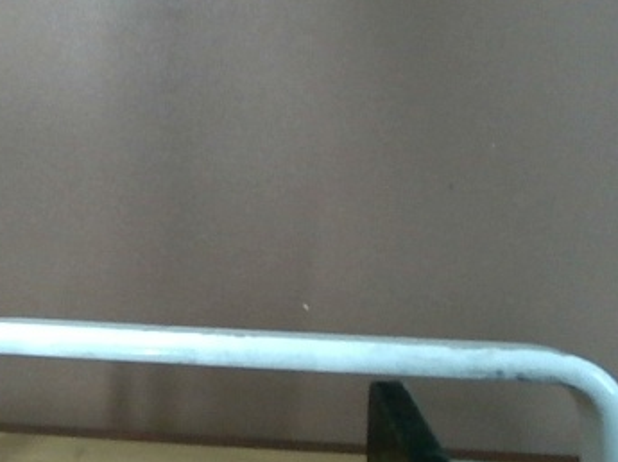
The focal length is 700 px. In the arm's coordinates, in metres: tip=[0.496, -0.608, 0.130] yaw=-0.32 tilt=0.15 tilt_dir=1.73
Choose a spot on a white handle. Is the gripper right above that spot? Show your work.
White handle: at (609, 443)
Going straight down, the gripper lands at: (208, 312)
Offset right in the image ≈ 0.104 m
Offset up in the image ≈ -0.008 m
Image right, in the arm's axes = (cos(yaw), sin(yaw)) = (cos(-0.32), sin(-0.32)) = (0.949, -0.315)
Image up, in the arm's axes = (-sin(yaw), cos(yaw)) = (0.315, 0.949)
Move = offset right · image right + offset up · image up = 0.104 · (0.949, -0.315) + (-0.008) · (0.315, 0.949) = (0.096, -0.040) m
Goal = tip + move = (0.496, -0.608) + (0.096, -0.040) = (0.592, -0.648) m
Distance to move = √(0.096² + (-0.040)²) = 0.104 m
Lined up (within 0.02 m)? 0.104 ≥ 0.02, so no
